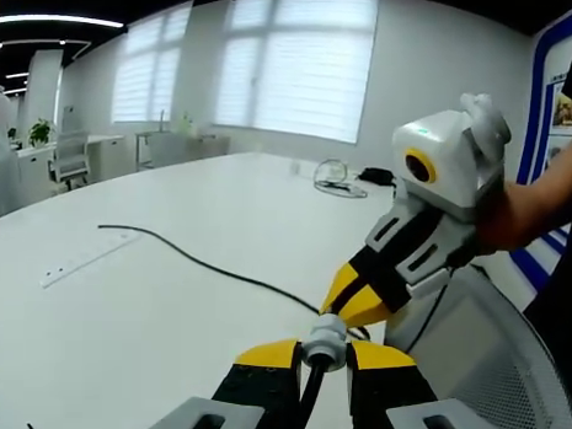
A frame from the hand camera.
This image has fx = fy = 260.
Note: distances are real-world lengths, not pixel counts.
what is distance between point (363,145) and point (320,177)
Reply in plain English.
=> The distance of point (363,145) from point (320,177) is about 1.11 m.
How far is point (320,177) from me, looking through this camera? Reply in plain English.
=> By my estimate, point (320,177) is 1.48 m from the camera.
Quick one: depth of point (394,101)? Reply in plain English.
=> Along the camera's viewing axis, point (394,101) is 2.10 m out.
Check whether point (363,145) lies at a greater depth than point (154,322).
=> Yes
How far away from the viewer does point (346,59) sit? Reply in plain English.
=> The distance between the camera and point (346,59) comes out to 2.19 m.
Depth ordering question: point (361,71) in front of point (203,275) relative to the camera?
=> No
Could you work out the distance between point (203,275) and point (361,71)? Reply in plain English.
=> From point (203,275) to point (361,71) it is 2.42 m.
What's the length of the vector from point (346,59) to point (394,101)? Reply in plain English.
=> Point (346,59) and point (394,101) sit about 0.64 m from each other.
